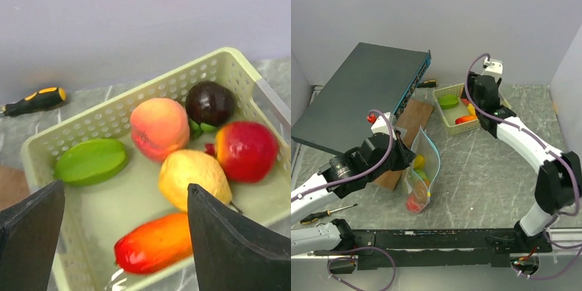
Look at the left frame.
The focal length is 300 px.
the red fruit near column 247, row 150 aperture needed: 0.070 m
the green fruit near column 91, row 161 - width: 0.057 m
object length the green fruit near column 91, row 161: 0.100 m
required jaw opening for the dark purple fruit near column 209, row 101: 0.064 m
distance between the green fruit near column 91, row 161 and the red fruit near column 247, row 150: 0.187 m
